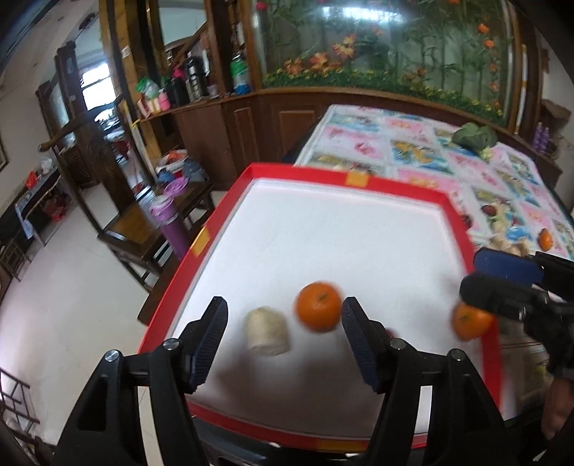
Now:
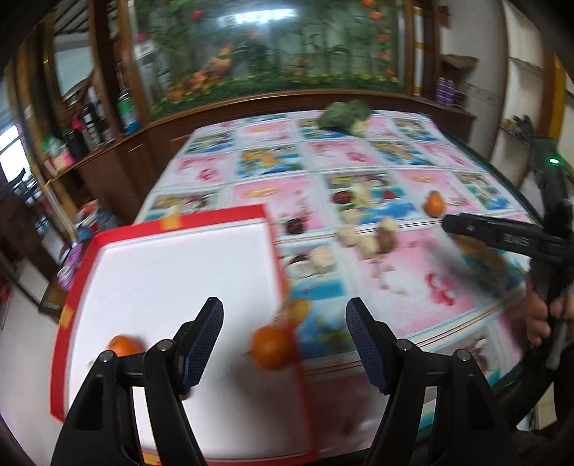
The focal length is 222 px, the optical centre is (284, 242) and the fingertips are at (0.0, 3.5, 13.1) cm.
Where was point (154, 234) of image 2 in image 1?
[330, 185]
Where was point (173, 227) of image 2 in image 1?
[356, 184]
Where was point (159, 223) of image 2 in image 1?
[342, 175]
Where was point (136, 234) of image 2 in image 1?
[306, 179]
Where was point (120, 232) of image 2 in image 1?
[283, 171]
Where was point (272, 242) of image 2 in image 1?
[459, 229]
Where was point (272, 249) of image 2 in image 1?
[460, 236]
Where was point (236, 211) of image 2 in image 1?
[421, 191]
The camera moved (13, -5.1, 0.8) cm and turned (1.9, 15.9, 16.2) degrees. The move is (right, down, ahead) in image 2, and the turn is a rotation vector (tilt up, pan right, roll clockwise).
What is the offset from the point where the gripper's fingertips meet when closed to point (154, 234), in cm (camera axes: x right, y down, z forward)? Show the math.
In image 1: (330, 185)
Lens distortion: too large to triangulate
Depth ≈ 24.7 cm
Right of the camera ≈ -16.5 cm
Down from the camera ≈ -1.0 cm
Offset = (right, down, depth) - fingertips = (-16.5, -1.0, 24.7) - (0.0, 3.5, 13.1) = (-16.5, -4.5, 11.6) cm
Between the fingers? no
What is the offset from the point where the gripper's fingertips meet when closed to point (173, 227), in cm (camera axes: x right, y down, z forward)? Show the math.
In image 1: (356, 184)
Lens distortion: too large to triangulate
Depth ≈ 24.7 cm
Right of the camera ≈ -13.6 cm
Down from the camera ≈ -1.8 cm
Offset = (right, down, depth) - fingertips = (-13.6, -1.8, 24.7) - (0.0, 3.5, 13.1) = (-13.6, -5.3, 11.6) cm
Between the fingers? no
